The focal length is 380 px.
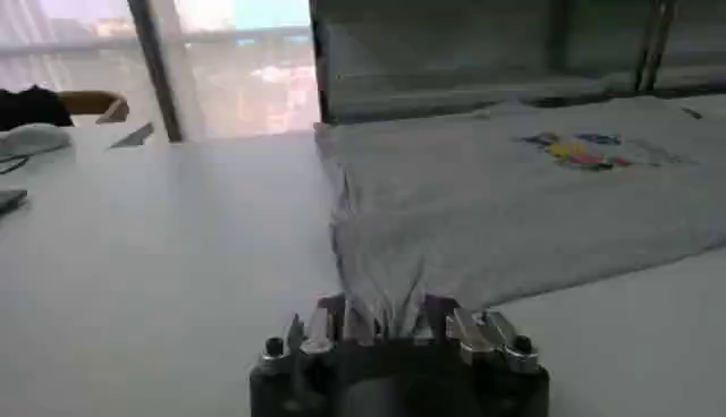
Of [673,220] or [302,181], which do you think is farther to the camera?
[302,181]

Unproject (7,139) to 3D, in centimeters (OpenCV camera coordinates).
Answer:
(-57.6, -11.8, 60.1)

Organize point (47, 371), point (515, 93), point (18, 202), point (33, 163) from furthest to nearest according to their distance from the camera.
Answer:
point (515, 93), point (33, 163), point (18, 202), point (47, 371)

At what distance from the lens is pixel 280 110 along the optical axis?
1.710m

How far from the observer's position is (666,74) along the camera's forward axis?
1289mm

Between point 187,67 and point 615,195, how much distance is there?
1.717 metres

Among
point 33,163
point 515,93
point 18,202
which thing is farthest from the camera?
point 515,93

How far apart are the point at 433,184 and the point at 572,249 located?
15.4cm

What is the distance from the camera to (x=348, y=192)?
0.387 meters

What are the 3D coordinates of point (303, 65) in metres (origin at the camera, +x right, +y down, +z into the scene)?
(-0.265, -0.646, 1.630)

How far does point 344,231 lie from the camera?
307 millimetres

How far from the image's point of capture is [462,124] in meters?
0.589

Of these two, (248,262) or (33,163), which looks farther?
(33,163)

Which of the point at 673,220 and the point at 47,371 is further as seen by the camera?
the point at 673,220

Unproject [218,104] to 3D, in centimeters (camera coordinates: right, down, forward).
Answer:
(-65.7, -48.8, 168.0)

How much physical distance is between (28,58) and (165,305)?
1.923 metres

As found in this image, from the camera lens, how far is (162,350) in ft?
0.694

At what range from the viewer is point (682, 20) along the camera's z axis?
4.938 feet

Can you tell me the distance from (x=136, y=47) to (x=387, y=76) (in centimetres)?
106.8

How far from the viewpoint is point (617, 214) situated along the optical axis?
1.039 feet

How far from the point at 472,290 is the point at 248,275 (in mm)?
156

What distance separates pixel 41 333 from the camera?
227mm

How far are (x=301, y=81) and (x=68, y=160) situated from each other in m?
1.233
